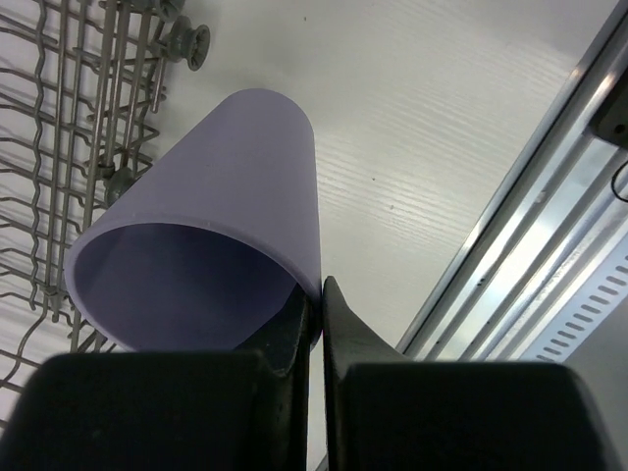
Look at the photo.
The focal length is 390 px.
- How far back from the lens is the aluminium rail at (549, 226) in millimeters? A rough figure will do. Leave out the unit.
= 307
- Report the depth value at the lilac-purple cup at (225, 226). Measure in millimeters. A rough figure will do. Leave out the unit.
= 106
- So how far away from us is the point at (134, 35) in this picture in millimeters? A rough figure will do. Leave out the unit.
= 274
